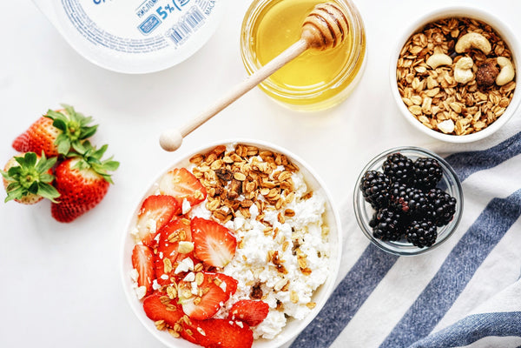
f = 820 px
How far off is the cashew nut @ 473,43 from whoever took this picture?
=> 506 millimeters or so.
Distance from camera to the whole strawberry @ 56,132: does it exceed 930 millimeters?
=> no
Please report the distance between the lens and the sliced strawberry @ 172,248.
=> 490 millimeters or so.
Checking: how far is the blackberry @ 408,199 from my camera right now?
=> Looks like 481 millimeters.
What's the z-distance of the surface at 518,154 from the camera?
=> About 525 millimeters from the camera.
How far from the camera would you say the clear glass bowl @ 443,184 is?
=> 521 millimeters from the camera.
